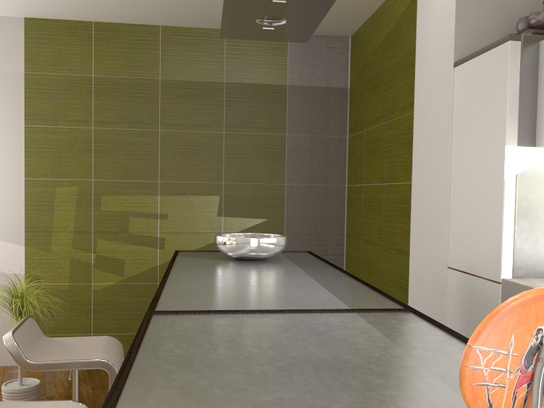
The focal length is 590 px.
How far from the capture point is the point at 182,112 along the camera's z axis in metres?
4.83

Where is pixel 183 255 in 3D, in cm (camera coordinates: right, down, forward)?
(-40, 23, 266)

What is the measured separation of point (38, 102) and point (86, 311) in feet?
5.61

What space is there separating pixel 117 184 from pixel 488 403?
442cm

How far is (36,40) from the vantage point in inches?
185

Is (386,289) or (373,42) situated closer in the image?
(386,289)

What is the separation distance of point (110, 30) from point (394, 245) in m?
2.84

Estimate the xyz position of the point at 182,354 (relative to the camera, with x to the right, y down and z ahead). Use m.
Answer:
(-0.16, 0.27, 1.04)

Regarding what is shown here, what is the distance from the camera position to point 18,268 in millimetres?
4708

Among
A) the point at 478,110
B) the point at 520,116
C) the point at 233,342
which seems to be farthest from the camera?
the point at 478,110

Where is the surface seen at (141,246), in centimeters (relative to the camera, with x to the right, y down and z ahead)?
(-107, 35, 482)

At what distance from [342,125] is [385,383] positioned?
4.23m

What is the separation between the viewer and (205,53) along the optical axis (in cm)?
485

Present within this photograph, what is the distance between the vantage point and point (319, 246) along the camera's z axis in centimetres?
499

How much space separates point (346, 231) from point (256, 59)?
5.33ft

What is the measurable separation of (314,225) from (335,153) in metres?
0.64

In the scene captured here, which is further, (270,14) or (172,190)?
(172,190)

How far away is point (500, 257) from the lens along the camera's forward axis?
2.41 metres

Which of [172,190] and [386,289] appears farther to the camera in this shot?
[172,190]

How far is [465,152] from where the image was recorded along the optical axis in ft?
9.03

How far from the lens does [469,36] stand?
2.92 meters

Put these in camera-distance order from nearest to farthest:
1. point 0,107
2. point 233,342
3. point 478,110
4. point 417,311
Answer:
point 233,342, point 417,311, point 478,110, point 0,107

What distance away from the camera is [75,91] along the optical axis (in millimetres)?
4732
